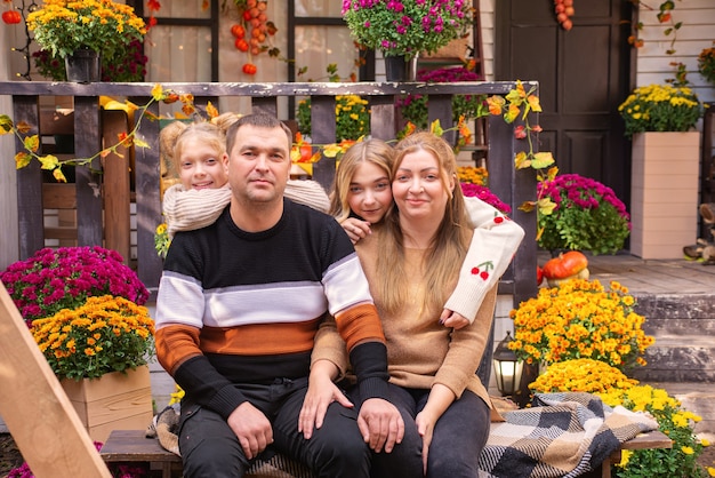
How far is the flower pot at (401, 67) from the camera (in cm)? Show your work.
Edges: (385, 68), (416, 68)
True span ≈ 15.5 cm
Span in pixels = 416 − 385 = 31 px
Focal length ≈ 960 px
Depth = focal length × true span / span in pixels = 960 × 15.5 / 31 = 480.0 cm
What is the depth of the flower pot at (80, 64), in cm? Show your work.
Edges: (65, 66), (100, 66)
True span ≈ 17.1 cm
Span in pixels = 100 − 65 = 35 px
Depth = focal length × true span / span in pixels = 960 × 17.1 / 35 = 469.0 cm
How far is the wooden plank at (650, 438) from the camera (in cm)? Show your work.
Edges: (622, 444), (672, 442)
True span ≈ 15.2 cm
Span in pixels = √((672 − 622)² + (444 − 442)²) = 50 px
Depth = focal length × true span / span in pixels = 960 × 15.2 / 50 = 291.8 cm
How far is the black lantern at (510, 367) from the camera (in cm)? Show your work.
Edges: (506, 331), (513, 395)
True span ≈ 30.3 cm
Span in pixels = √((513 − 506)² + (395 − 331)²) = 64 px
Depth = focal length × true span / span in pixels = 960 × 30.3 / 64 = 454.5 cm
